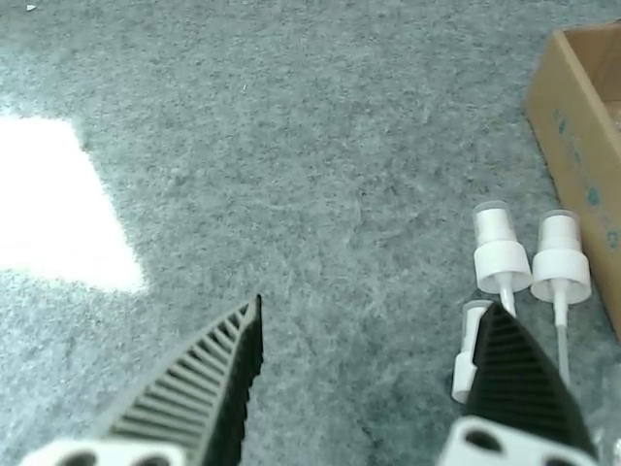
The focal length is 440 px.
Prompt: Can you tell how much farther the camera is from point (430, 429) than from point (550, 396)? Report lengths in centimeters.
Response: by 8.9 centimetres

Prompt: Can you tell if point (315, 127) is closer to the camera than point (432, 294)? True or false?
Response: false

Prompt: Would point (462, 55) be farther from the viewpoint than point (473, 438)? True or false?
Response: true

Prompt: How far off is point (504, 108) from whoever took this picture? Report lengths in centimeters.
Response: I'd say 25.7 centimetres.

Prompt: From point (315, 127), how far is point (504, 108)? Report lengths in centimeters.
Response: About 11.0 centimetres.

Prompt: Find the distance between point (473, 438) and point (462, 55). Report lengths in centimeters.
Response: I get 26.6 centimetres.

